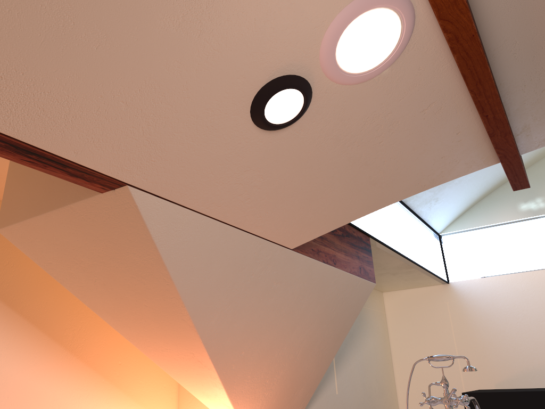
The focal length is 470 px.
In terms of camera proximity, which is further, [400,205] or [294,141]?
[400,205]

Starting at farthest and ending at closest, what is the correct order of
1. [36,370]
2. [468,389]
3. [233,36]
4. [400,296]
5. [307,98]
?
1. [400,296]
2. [468,389]
3. [36,370]
4. [307,98]
5. [233,36]

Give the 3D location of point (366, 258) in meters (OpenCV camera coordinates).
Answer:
(0.68, 0.25, 3.38)

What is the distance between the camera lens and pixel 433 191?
4796 mm

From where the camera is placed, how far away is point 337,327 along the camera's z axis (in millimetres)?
3247

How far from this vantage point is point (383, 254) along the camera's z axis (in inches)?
160

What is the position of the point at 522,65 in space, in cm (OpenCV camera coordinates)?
(110, -70, 208)

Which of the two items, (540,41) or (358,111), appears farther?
(540,41)

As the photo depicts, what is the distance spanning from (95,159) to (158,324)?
1.02 meters

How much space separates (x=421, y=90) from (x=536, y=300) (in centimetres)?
396

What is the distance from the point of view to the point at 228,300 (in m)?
2.24

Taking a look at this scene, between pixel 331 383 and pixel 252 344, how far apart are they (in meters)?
1.91

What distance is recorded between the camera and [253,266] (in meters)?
2.27

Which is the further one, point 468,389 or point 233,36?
point 468,389

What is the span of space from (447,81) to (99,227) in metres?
1.51

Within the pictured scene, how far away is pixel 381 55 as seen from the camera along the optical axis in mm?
1663

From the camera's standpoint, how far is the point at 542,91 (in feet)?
7.62

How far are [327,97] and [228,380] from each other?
1.61 meters

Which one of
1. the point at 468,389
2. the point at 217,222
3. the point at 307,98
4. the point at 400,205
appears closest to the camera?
the point at 307,98

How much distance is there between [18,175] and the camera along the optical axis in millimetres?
2014

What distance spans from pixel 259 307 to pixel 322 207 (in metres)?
0.62

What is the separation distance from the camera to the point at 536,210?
17.1 ft

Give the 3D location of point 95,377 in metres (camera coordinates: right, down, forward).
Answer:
(-1.07, 0.93, 2.84)
